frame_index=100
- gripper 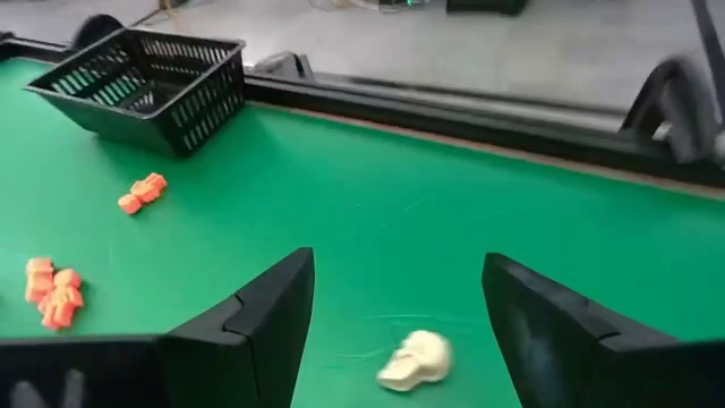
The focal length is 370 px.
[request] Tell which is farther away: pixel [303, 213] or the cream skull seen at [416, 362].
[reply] pixel [303, 213]
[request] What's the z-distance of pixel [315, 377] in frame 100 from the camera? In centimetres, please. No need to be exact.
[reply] 17cm
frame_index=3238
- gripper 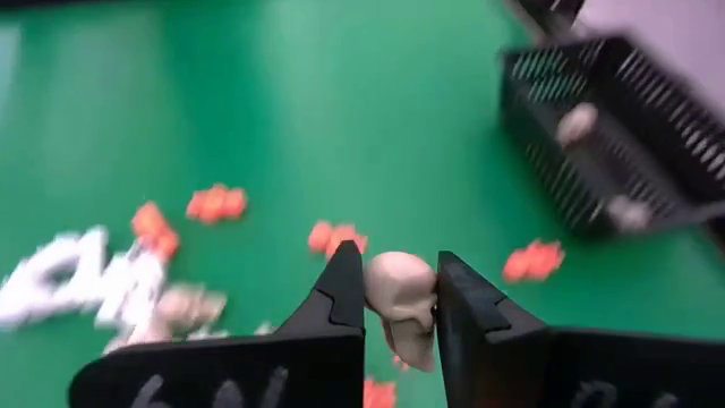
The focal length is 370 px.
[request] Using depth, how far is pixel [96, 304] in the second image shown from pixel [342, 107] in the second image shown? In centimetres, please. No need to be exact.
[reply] 23cm
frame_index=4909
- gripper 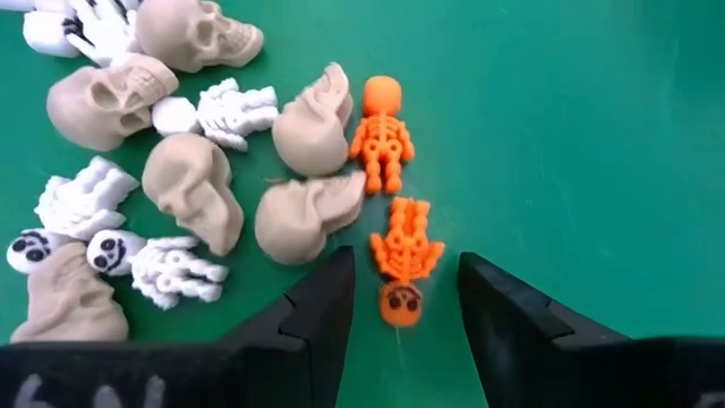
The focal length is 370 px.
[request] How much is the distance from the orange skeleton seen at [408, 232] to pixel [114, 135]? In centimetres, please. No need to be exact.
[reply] 8cm
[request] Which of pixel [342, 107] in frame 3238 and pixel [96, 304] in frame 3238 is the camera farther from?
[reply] pixel [342, 107] in frame 3238
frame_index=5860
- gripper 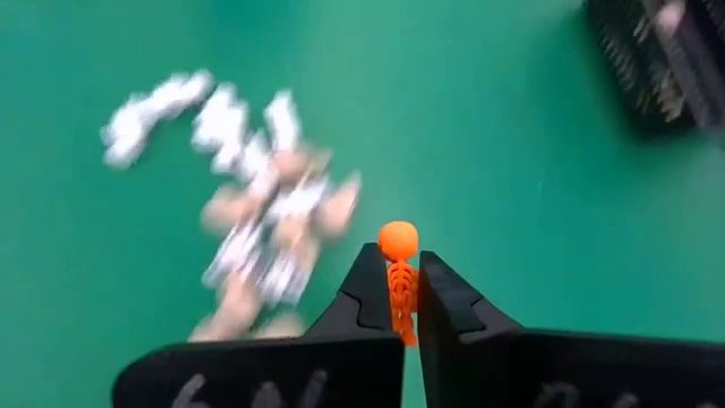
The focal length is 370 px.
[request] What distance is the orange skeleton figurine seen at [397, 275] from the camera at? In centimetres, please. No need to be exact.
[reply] 10cm
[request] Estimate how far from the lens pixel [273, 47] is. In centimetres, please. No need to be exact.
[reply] 25cm
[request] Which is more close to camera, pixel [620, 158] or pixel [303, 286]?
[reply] pixel [303, 286]
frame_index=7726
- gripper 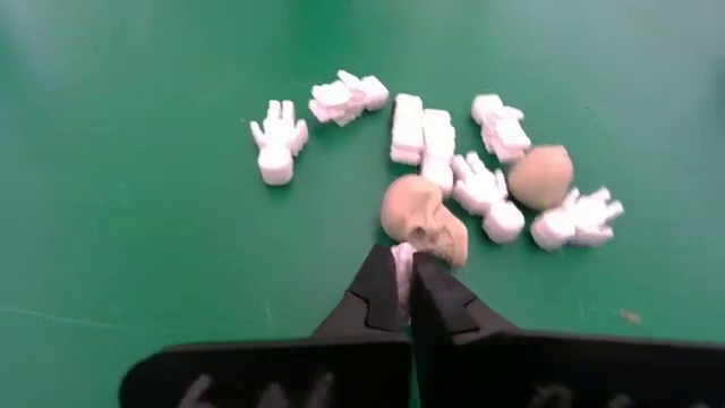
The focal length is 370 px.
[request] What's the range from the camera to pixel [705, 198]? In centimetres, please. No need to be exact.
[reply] 14cm
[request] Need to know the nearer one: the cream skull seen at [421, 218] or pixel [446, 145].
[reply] the cream skull seen at [421, 218]
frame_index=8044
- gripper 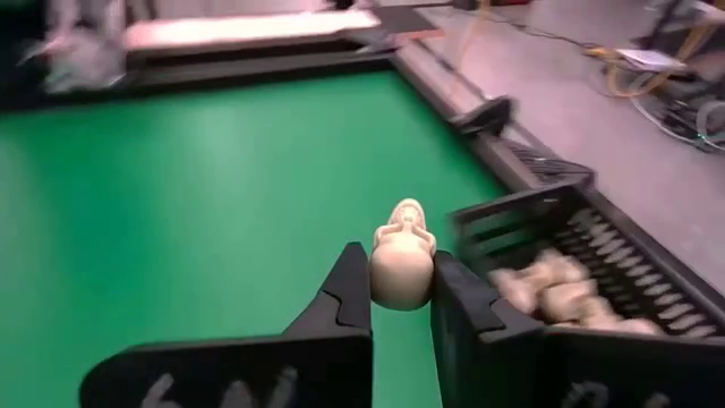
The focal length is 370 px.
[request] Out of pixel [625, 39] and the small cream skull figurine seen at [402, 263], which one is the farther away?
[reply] pixel [625, 39]
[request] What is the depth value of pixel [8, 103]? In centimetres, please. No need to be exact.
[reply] 31cm
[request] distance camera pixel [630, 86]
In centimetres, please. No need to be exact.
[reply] 226cm
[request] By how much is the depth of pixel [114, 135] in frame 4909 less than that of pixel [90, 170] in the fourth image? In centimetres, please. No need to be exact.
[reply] 11cm
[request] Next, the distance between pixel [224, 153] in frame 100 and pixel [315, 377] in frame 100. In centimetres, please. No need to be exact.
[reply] 20cm
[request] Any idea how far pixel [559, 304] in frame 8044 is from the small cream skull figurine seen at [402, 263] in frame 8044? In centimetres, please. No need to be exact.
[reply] 18cm
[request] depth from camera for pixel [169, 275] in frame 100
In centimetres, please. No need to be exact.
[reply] 22cm
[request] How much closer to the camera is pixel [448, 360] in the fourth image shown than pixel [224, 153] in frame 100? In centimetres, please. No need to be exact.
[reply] 23cm
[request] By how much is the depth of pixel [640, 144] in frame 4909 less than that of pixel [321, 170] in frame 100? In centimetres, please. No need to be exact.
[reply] 15cm
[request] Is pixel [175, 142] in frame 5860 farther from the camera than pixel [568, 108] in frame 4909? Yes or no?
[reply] yes
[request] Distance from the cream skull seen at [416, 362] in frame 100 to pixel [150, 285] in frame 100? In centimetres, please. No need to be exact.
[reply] 16cm
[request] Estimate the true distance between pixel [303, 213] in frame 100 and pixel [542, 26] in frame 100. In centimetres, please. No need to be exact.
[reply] 205cm
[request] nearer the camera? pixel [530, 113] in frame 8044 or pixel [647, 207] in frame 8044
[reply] pixel [647, 207] in frame 8044
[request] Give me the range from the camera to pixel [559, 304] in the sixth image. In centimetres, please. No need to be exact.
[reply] 22cm
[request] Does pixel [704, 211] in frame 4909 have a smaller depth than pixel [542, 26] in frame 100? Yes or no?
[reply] yes
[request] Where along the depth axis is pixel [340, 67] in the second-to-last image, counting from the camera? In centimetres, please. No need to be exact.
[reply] 17cm
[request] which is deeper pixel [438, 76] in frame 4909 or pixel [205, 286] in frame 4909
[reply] pixel [438, 76] in frame 4909
